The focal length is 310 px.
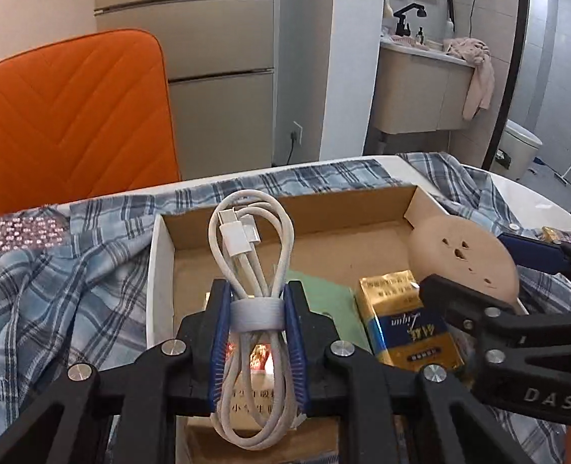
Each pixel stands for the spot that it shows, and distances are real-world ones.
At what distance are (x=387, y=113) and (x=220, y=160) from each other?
0.809 metres

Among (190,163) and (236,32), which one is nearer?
(236,32)

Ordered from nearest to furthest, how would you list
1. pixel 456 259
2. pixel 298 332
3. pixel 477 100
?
pixel 298 332 < pixel 456 259 < pixel 477 100

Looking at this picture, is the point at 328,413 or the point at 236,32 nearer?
the point at 328,413

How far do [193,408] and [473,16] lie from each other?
219.7 centimetres

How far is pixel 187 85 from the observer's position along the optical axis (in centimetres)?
78.6

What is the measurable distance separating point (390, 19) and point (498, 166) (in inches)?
50.20

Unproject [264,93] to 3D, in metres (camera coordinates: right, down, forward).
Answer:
(-0.059, -0.433, 0.901)

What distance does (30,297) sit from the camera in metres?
0.174

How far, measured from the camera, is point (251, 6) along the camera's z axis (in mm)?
706

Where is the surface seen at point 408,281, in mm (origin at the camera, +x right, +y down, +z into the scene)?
(92, 38, 216)

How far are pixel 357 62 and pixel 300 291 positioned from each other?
1.173m

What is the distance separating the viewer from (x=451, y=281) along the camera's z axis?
5.26 inches

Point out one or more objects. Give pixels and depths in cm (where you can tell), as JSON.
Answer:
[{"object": "gold pack", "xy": [408, 327], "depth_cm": 18.8}, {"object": "coiled white USB cable", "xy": [253, 276]}]

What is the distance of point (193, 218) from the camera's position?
0.763 ft

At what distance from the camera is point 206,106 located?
0.850 metres

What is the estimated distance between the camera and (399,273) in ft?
0.726

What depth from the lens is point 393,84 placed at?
119.2 centimetres
